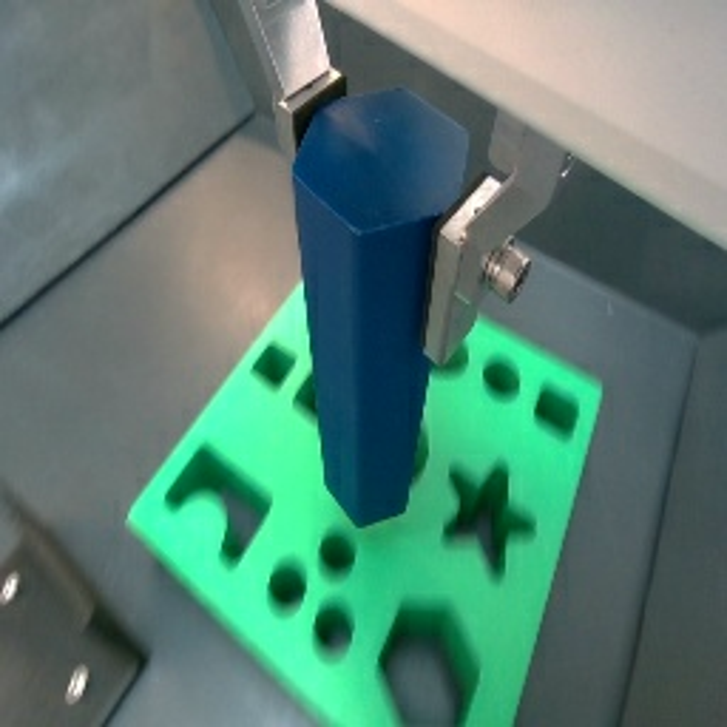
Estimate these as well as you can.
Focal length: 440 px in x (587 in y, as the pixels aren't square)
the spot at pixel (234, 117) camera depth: 56.9 cm
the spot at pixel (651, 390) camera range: 37.0 cm
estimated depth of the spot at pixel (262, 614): 24.4 cm
